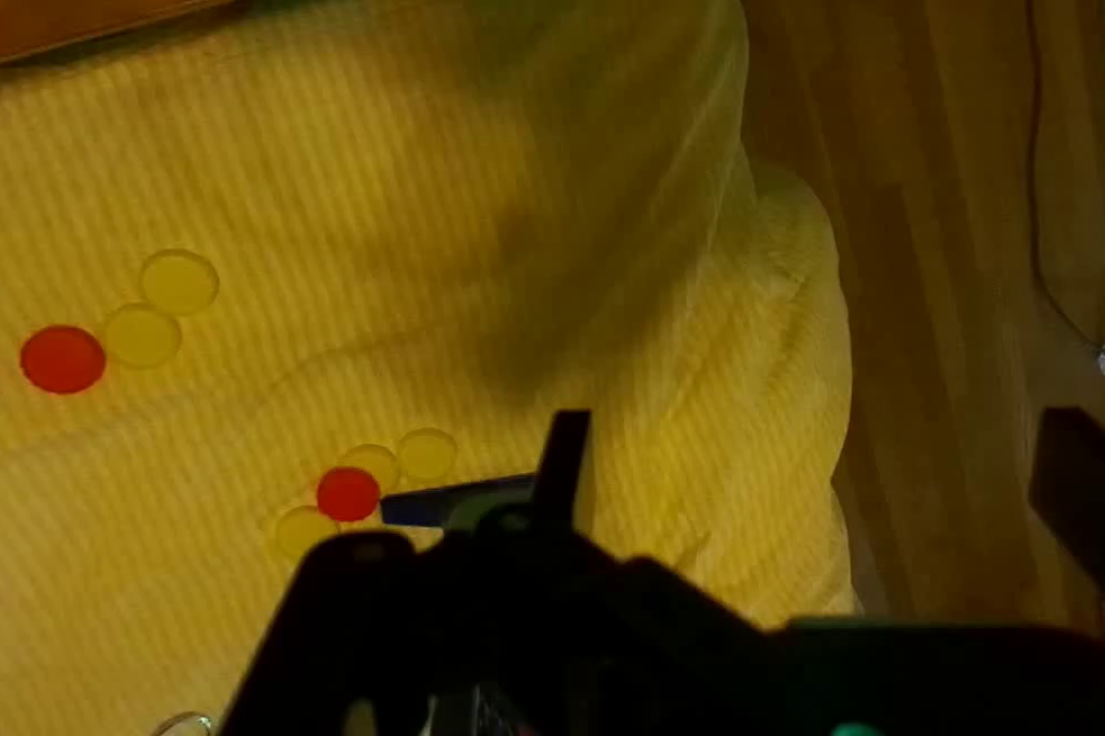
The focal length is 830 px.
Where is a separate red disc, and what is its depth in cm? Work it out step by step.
Position in the image: (62, 359)
Endpoints: (62, 325), (62, 394)
Apparent span = 394 - 325 = 69 px
Actual span ~ 3.4 cm
Distance from the camera = focal length * actual span / apparent span = 830 * 3.4 / 69 = 40.9 cm
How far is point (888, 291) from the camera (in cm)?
140.7
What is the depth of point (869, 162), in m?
1.330
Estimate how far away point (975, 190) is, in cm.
140.7
